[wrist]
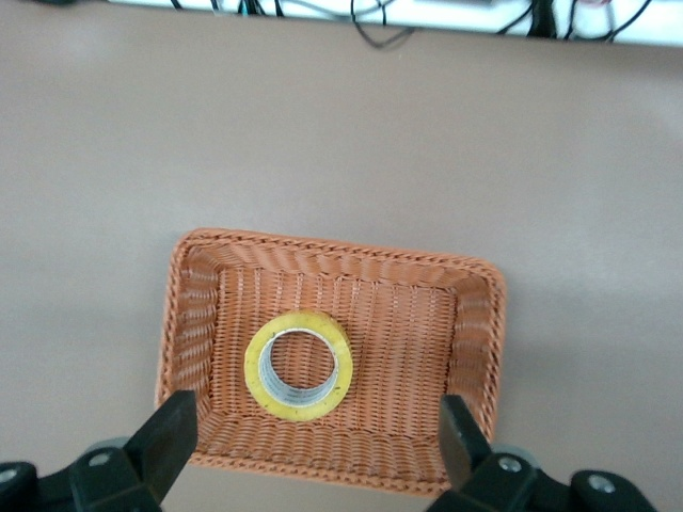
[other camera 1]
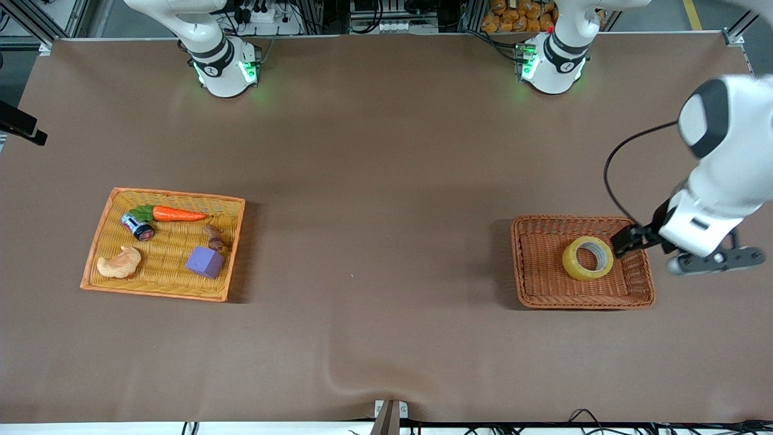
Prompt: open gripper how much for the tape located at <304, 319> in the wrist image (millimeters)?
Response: 115 millimetres.

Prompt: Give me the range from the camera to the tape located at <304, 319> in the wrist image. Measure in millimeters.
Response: 434 millimetres.

